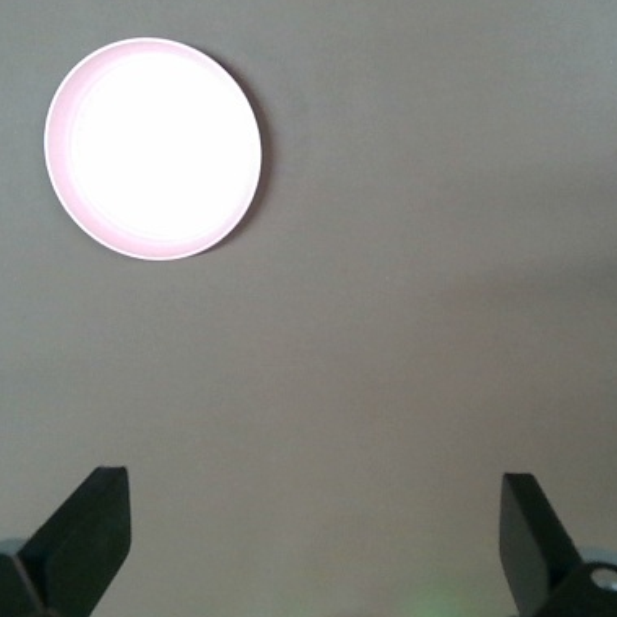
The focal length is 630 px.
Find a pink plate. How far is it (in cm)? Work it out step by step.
Position in the image: (150, 132)
Edge pixels: (153, 39), (153, 259)
Span in pixels = 259 - 39 = 220 px
True span ~ 19.6 cm
Distance from the camera = focal length * true span / span in pixels = 630 * 19.6 / 220 = 56.1 cm
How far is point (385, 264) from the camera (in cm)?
60.7
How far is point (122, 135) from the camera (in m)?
0.580
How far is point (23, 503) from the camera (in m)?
0.671
